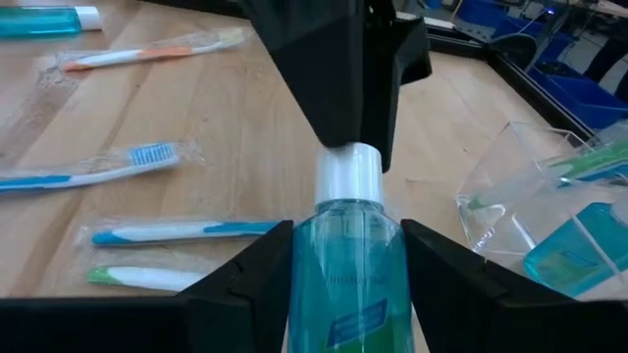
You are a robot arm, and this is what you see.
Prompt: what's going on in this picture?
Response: a black gripper is holding a blue-green bottle with a white cap over a wooden table with wrapped toothbrushes and a clear container on it.

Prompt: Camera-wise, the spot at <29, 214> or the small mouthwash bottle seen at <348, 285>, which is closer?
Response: small mouthwash bottle seen at <348, 285>

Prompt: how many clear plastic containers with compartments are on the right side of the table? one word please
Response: one

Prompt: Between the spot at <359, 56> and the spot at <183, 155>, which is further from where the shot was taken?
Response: spot at <183, 155>

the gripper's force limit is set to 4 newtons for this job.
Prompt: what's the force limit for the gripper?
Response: the force limit is 4 newtons.

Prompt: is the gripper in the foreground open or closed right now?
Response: it's closed around a bottle.

